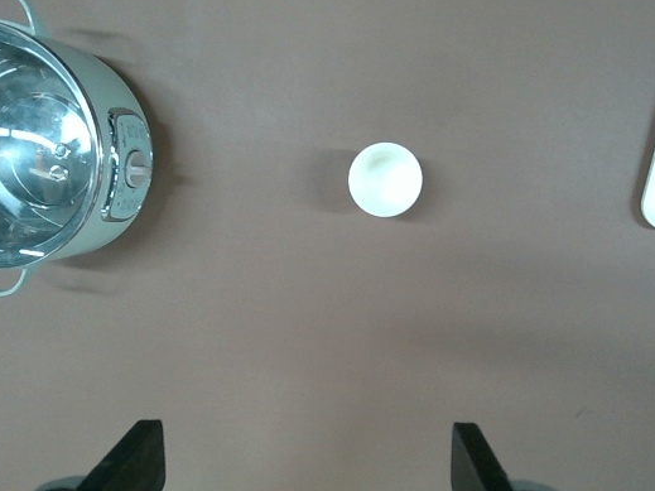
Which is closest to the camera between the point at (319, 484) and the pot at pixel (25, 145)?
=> The pot at pixel (25, 145).
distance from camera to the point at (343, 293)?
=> 62.2 cm.
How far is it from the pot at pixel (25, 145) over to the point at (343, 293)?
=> 39.8 cm.
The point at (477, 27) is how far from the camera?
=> 56.6 cm.
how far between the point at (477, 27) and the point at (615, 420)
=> 52.4 cm.
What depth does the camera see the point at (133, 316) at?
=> 64.8 cm.
